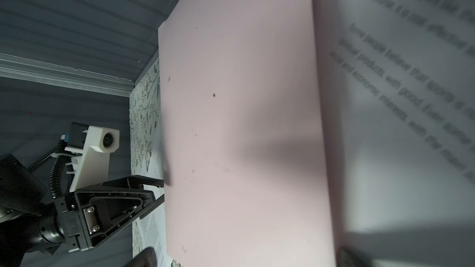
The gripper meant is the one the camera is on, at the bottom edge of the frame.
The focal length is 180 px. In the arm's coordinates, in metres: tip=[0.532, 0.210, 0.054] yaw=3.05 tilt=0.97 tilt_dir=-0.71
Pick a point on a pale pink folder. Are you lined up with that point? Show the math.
Pale pink folder: pixel (249, 221)
Where the gripper would land if it went straight down: (282, 240)
Gap right in the picture: about -0.028 m
Gap up in the picture: about 0.005 m
Picture right, in the arm's axes = (cos(yaw), sin(yaw)) = (cos(3.05), sin(3.05)) = (-0.996, 0.091)
Picture up, in the arm's axes = (-sin(yaw), cos(yaw)) = (-0.091, -0.996)
Move = gap right * picture right + gap up * picture up = -0.028 * (-0.996, 0.091) + 0.005 * (-0.091, -0.996) = (0.027, -0.008) m
Target = tip + move = (0.532, 0.210) + (0.027, -0.008) = (0.559, 0.202) m
Distance to move = sqrt(0.027^2 + (-0.008)^2) = 0.028 m
Lined up (within 0.02 m)? 0.028 >= 0.02, so no
